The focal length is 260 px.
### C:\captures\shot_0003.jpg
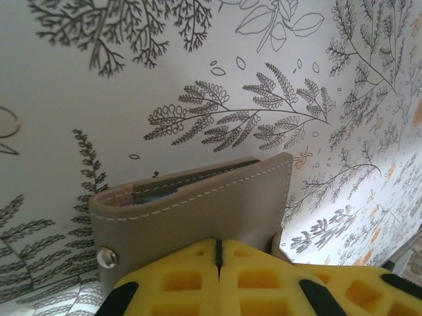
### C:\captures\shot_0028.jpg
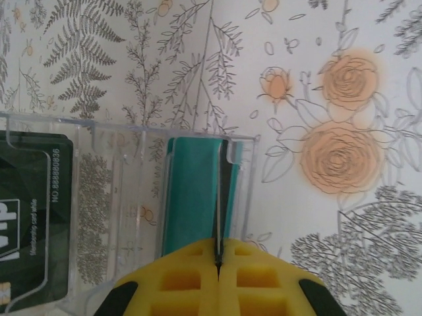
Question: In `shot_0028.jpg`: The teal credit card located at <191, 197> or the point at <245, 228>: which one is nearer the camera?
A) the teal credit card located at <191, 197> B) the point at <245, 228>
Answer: A

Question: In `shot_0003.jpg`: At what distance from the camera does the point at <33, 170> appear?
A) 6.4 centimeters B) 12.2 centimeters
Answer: A

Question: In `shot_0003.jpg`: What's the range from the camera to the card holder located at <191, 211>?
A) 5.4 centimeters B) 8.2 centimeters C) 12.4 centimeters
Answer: B

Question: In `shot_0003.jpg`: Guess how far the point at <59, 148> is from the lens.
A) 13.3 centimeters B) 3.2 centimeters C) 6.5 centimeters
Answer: C

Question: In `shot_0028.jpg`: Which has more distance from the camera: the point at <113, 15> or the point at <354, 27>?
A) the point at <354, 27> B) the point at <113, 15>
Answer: B

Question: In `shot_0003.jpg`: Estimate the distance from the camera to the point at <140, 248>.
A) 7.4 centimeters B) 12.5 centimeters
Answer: A

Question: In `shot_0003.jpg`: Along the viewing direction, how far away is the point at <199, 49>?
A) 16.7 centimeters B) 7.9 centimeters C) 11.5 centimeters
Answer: B

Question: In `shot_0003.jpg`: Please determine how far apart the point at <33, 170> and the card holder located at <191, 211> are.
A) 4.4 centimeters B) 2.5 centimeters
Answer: A

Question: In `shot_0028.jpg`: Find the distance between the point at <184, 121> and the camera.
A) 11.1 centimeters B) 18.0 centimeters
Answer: B

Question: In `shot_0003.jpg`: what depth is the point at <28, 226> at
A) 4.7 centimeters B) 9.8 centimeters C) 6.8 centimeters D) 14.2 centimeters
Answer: C

